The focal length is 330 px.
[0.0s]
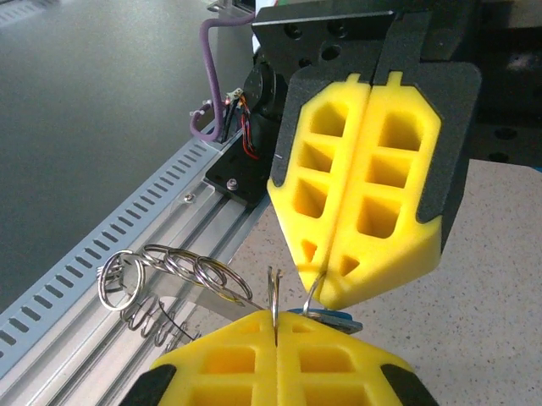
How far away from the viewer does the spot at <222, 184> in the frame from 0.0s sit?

37.7 centimeters

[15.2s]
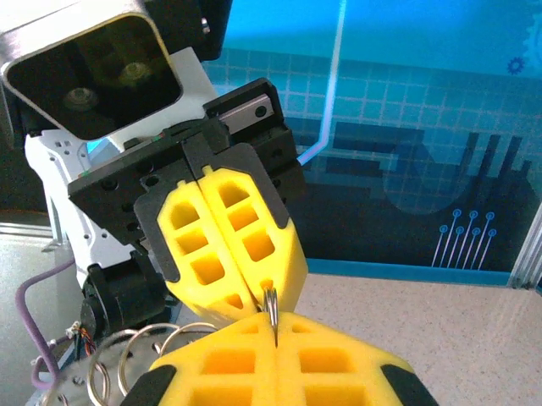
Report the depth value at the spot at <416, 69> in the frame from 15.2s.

59.9 centimeters

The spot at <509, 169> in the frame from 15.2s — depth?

67.0 centimeters

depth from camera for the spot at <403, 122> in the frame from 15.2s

63.5 centimeters

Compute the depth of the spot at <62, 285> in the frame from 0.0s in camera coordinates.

29.0 centimeters

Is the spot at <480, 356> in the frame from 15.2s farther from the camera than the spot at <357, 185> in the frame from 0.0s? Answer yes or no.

yes

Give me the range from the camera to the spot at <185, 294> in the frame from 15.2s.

11.3 centimeters

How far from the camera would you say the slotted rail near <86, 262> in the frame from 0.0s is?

30.7 centimeters

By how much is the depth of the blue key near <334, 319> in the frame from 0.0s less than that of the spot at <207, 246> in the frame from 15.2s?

2.0 centimeters

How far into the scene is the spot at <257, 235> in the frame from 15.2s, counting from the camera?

12.0 centimeters

